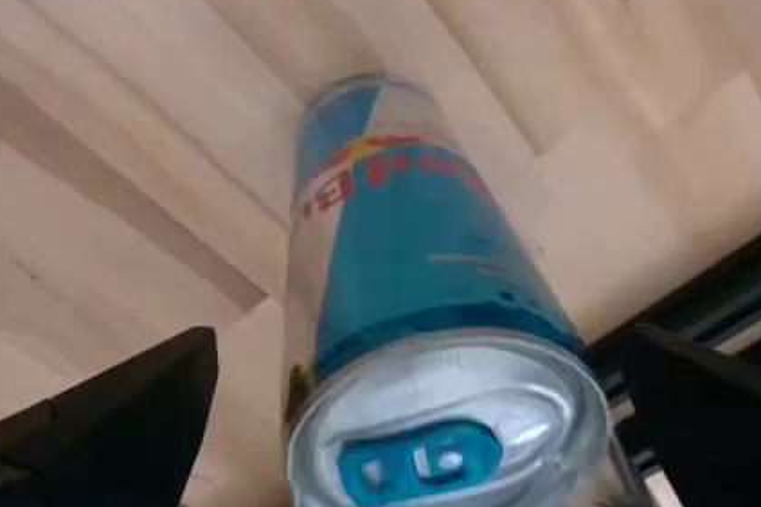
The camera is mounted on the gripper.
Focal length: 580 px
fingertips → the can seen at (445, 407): 2.3 cm.
